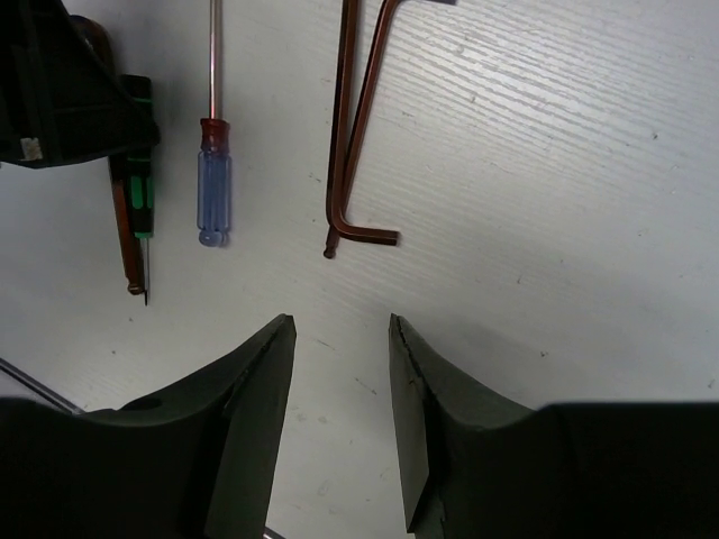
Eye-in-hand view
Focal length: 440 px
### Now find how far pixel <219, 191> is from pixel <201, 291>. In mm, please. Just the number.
71

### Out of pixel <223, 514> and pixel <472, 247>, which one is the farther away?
pixel <472, 247>

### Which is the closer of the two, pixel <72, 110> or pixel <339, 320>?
pixel <72, 110>

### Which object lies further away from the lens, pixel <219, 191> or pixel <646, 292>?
pixel <219, 191>

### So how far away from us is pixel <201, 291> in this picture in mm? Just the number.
288

